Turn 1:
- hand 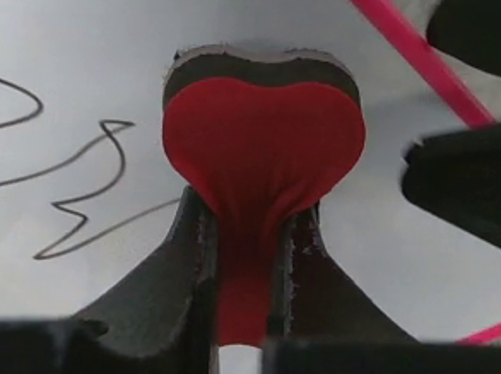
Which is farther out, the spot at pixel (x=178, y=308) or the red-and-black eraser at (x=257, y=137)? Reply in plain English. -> The more distant is the red-and-black eraser at (x=257, y=137).
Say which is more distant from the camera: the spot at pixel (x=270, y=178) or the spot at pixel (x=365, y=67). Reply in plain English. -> The spot at pixel (x=365, y=67).
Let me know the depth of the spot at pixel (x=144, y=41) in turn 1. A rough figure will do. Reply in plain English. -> The depth is 7 inches.
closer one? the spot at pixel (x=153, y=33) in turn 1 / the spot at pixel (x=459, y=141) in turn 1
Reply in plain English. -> That would be the spot at pixel (x=459, y=141) in turn 1.
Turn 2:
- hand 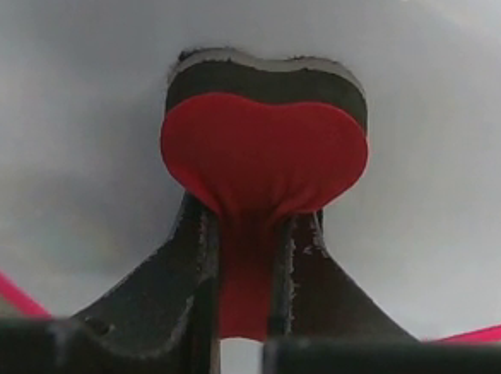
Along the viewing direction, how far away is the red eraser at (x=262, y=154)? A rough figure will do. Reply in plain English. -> Close to 5 inches.
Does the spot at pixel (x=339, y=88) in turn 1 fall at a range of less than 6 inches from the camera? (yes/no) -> Yes
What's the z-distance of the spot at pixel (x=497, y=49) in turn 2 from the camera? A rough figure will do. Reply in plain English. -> Roughly 5 inches from the viewpoint.
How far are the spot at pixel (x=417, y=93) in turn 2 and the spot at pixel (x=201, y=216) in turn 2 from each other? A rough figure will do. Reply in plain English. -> About 2 inches.
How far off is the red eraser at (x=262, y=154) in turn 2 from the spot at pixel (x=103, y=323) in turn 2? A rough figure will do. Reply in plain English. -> I get 2 inches.
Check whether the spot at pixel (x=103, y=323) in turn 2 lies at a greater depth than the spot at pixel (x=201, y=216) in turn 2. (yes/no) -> No
